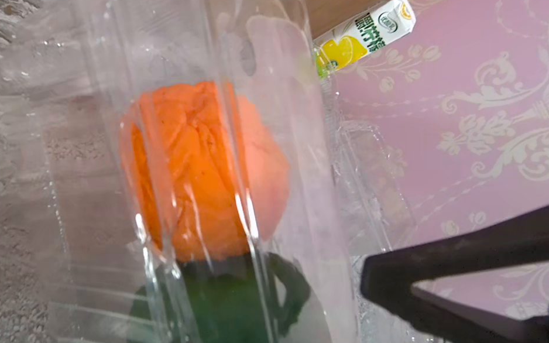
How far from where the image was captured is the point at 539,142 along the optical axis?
66.9 centimetres

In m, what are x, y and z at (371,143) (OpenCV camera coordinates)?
(0.154, -0.048, 0.733)

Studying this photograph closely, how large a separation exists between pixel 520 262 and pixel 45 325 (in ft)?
0.547

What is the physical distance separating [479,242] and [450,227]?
24.48 inches

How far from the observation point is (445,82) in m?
0.696

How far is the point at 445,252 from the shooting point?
0.466 ft

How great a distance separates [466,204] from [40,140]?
67.3cm

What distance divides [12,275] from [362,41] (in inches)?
18.76

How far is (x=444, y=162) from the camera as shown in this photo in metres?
0.714

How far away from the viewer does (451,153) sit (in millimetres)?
708

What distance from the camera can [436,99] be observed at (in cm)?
70.3

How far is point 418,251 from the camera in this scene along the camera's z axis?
0.144m

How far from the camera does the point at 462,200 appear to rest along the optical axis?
2.341ft

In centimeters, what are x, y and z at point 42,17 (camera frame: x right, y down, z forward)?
(-12.8, -8.0, 19.1)

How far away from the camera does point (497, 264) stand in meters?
0.142

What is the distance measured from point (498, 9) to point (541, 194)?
256 millimetres

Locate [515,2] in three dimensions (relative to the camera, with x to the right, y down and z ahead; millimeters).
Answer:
(331, -231, 652)

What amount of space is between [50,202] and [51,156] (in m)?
0.022
